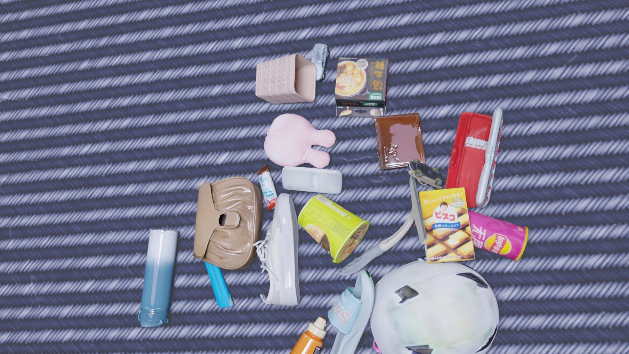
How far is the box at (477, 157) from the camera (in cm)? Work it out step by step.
Edge pixels: (497, 107), (479, 207)
Physical size ≈ 20.7 cm
Apparent size = √((497 - 479)² + (207 - 107)²) = 102 px
Focal length ≈ 450 px
Distance = focal length × physical size / apparent size = 450 × 20.7 / 102 = 91.3 cm
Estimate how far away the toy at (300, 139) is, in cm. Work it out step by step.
Edge pixels: (264, 141), (335, 141)
Physical size ≈ 16.0 cm
Apparent size = 335 - 264 = 71 px
Distance = focal length × physical size / apparent size = 450 × 16.0 / 71 = 101.4 cm
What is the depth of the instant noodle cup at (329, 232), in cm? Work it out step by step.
Edge pixels: (300, 212), (357, 245)
Physical size ≈ 14.1 cm
Apparent size = √((357 - 300)² + (245 - 212)²) = 66 px
Distance = focal length × physical size / apparent size = 450 × 14.1 / 66 = 96.1 cm
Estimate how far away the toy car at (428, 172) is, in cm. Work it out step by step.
Edge pixels: (407, 166), (445, 183)
Physical size ≈ 8.7 cm
Apparent size = √((445 - 407)² + (183 - 166)²) = 42 px
Distance = focal length × physical size / apparent size = 450 × 8.7 / 42 = 93.2 cm
